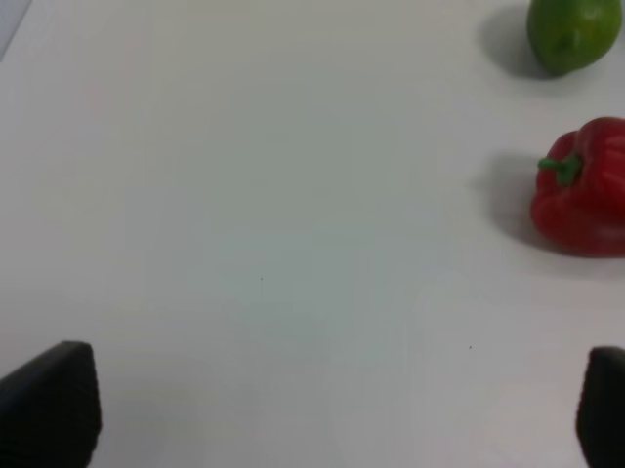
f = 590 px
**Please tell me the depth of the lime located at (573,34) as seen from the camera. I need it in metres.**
0.418

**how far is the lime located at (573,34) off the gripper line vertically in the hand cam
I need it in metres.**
0.043 up

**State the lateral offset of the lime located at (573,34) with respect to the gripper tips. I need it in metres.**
0.177 right

